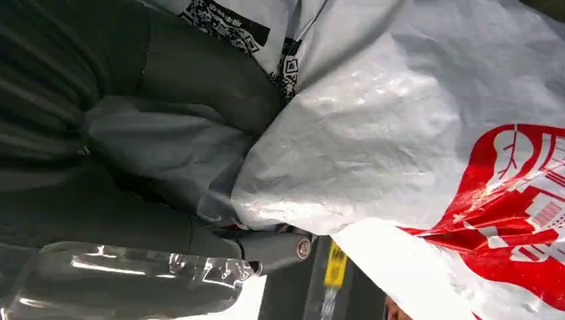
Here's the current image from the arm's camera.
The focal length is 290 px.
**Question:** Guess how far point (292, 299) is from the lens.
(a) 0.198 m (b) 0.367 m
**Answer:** (b) 0.367 m

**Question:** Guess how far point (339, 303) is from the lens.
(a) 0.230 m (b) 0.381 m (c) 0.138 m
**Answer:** (b) 0.381 m

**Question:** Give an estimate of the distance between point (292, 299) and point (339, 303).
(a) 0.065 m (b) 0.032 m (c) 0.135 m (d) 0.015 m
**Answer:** (a) 0.065 m

